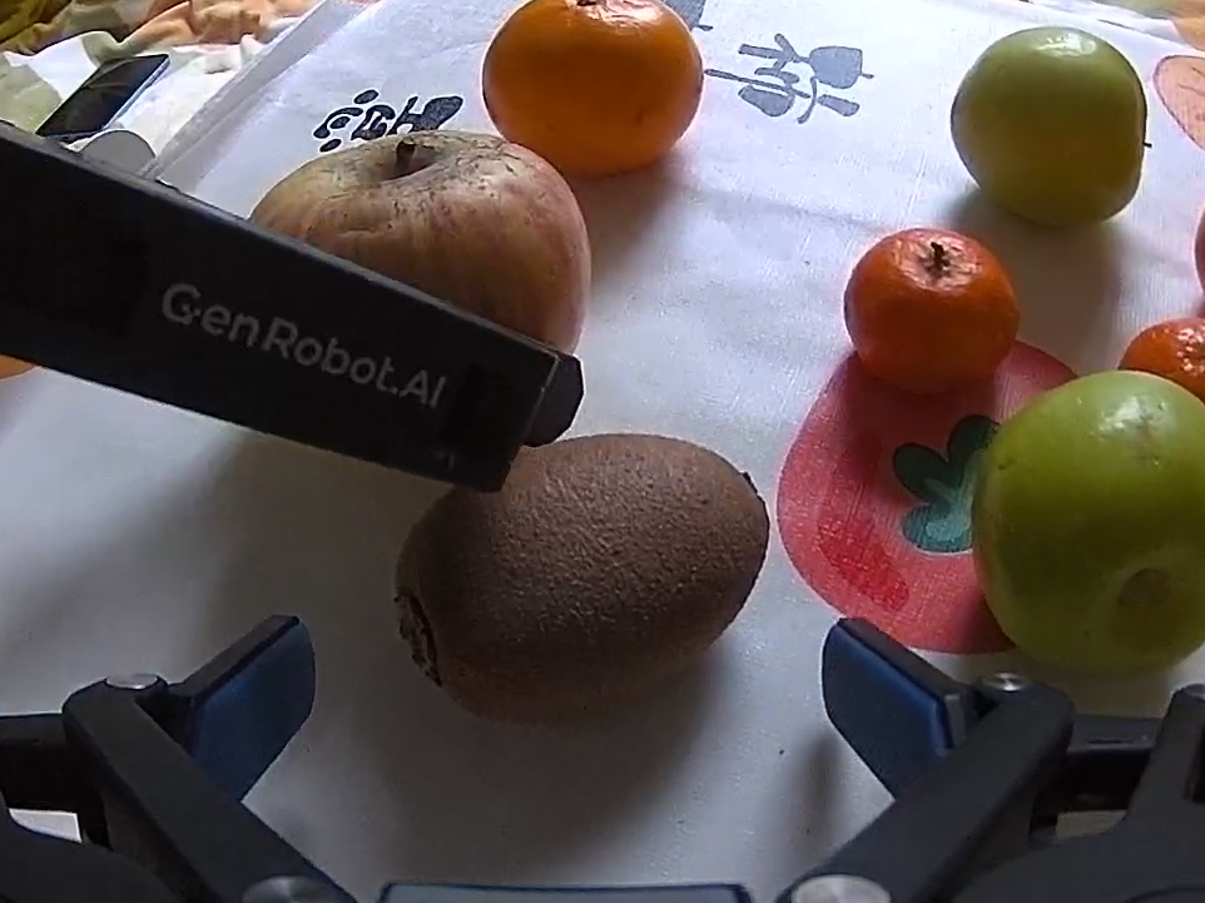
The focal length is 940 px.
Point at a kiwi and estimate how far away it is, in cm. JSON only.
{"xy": [545, 598], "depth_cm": 14.3}
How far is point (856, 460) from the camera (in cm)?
18.9
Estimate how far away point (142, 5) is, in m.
0.808
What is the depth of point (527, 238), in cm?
16.8
